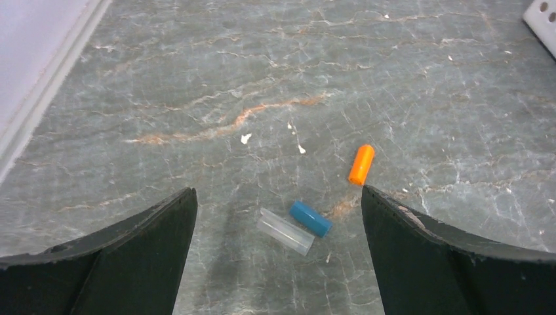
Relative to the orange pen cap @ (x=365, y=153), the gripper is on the left.
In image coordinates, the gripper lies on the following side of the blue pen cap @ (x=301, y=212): left.
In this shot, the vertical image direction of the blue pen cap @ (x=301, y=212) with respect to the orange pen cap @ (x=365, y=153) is down.
